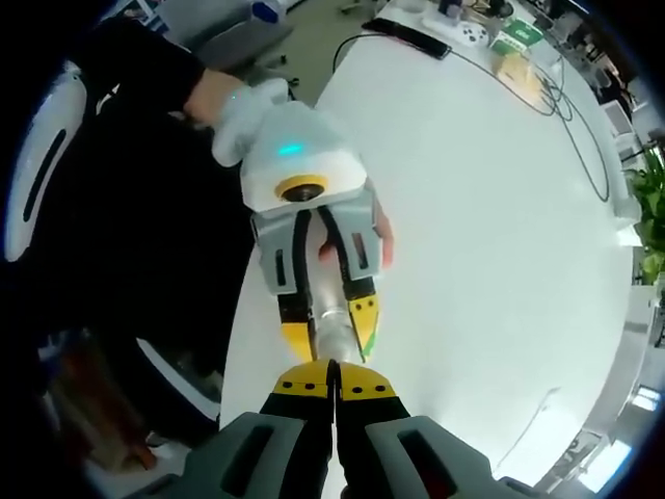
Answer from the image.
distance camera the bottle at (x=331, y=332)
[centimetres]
15.2 cm.
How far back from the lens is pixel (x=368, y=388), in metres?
0.079 m.
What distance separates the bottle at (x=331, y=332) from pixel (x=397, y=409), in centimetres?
9.1 cm.
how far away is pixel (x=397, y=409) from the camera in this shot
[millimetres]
65 mm.
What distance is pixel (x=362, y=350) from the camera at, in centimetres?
15.6 cm.
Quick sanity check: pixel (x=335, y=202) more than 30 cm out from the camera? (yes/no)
No.
